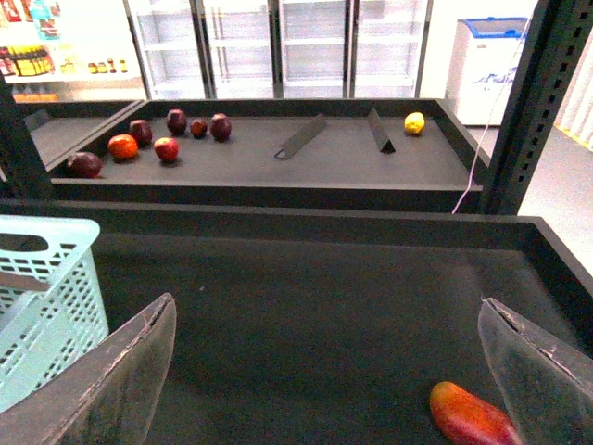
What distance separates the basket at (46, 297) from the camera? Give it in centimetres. 40.9 centimetres.
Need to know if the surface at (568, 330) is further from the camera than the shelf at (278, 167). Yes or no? No.
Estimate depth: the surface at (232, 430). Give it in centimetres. 46.9 centimetres.
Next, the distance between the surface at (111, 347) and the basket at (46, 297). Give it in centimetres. 41.7 centimetres.
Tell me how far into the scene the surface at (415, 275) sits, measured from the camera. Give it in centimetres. 69.5 centimetres.
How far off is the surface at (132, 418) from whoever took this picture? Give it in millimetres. 77 millimetres.
